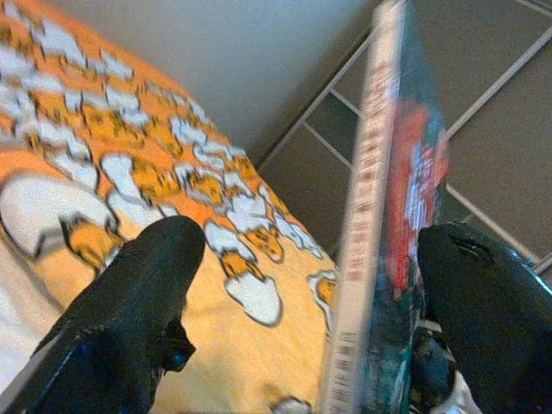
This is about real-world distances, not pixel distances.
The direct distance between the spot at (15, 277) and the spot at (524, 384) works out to 46.0 centimeters.
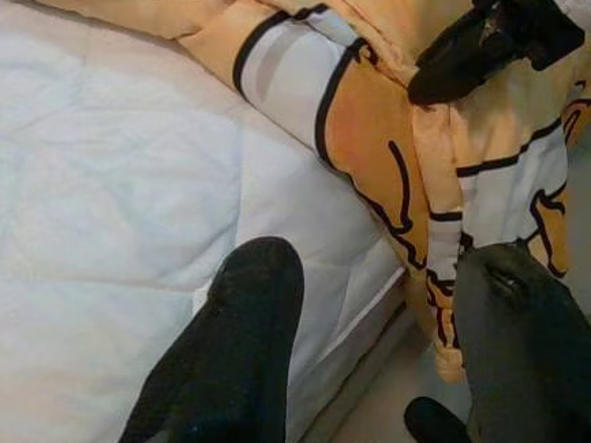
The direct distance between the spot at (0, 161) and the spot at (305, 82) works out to 17.4 centimeters.
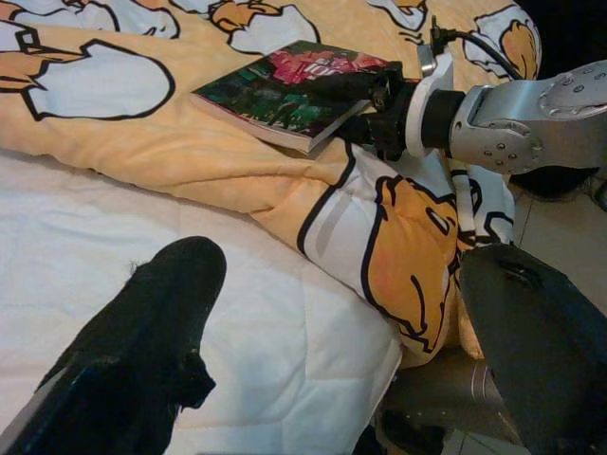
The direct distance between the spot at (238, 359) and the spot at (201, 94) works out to 25.2 centimeters.
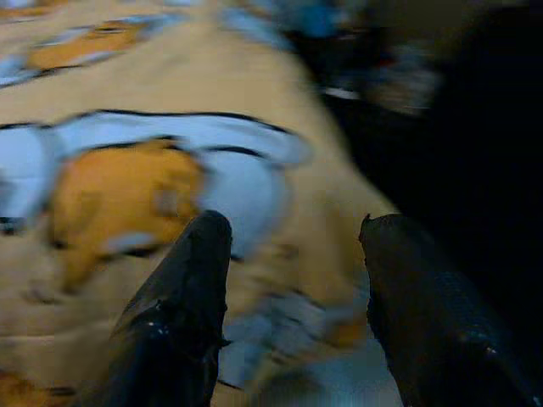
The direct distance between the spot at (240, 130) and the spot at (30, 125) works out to 19.8 centimeters.
